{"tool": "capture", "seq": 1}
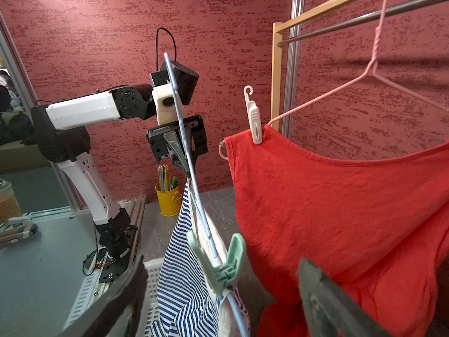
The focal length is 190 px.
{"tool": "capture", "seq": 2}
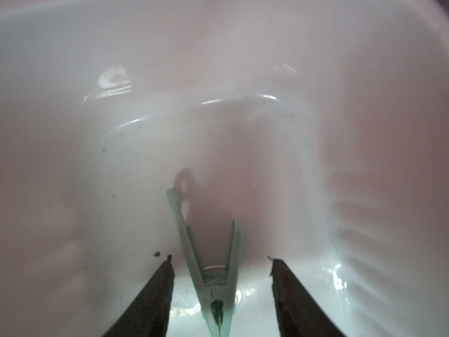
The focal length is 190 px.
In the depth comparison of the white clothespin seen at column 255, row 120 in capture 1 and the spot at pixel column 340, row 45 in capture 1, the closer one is the white clothespin seen at column 255, row 120 in capture 1.
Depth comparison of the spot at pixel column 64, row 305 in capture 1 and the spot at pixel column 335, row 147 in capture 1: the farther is the spot at pixel column 335, row 147 in capture 1.
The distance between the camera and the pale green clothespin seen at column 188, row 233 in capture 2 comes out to eleven centimetres.
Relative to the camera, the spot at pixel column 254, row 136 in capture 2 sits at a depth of eleven centimetres.
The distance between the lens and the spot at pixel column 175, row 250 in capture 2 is eleven centimetres.
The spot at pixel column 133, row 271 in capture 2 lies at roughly eleven centimetres from the camera.
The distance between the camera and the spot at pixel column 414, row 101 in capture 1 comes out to forty-three centimetres.
